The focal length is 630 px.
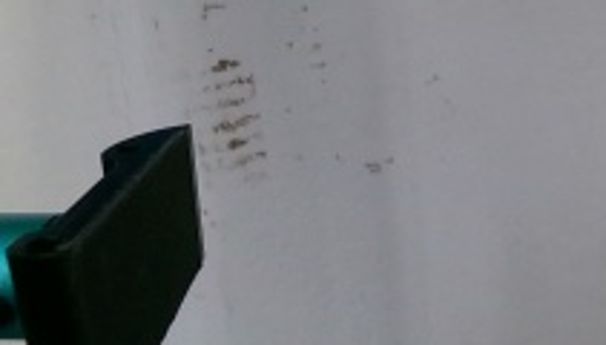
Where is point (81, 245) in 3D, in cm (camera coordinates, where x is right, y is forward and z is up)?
(-2.5, 7.4, -0.8)

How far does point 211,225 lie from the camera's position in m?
0.376

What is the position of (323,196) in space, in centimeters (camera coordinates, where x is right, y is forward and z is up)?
(1.3, 35.9, -1.4)

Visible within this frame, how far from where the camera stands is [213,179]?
0.372 m

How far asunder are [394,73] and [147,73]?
0.144 meters

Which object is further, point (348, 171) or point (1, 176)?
point (1, 176)

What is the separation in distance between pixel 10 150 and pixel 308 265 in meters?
0.195

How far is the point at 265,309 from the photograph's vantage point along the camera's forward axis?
14.71 inches

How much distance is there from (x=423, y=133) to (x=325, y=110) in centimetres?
5.6

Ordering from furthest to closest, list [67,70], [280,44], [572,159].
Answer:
[67,70] > [280,44] > [572,159]

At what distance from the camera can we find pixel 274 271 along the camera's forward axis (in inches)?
14.56

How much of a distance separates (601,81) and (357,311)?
0.187 m

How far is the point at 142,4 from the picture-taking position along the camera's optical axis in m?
0.371

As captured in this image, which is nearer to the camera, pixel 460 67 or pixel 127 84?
pixel 460 67

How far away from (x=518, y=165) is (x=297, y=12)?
15.0cm

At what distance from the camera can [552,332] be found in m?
0.338

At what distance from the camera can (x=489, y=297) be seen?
1.128ft

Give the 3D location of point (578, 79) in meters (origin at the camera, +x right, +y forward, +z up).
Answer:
(0.149, 0.320, 0.050)

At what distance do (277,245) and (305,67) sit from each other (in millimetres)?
104

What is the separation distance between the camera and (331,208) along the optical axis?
1.175 ft

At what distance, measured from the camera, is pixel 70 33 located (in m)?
0.383

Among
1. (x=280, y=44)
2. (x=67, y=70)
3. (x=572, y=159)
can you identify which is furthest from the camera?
(x=67, y=70)

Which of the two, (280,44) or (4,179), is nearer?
(280,44)
